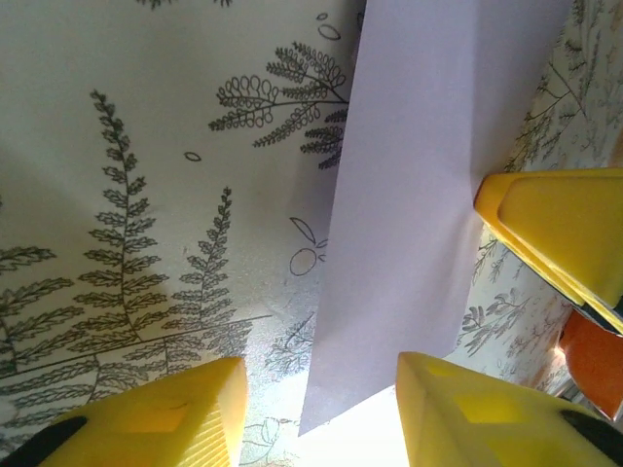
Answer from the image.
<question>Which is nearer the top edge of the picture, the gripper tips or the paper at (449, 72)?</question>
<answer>the paper at (449, 72)</answer>
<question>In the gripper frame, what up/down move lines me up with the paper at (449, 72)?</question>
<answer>0.066 m up</answer>
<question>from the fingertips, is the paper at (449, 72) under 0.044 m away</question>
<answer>no</answer>
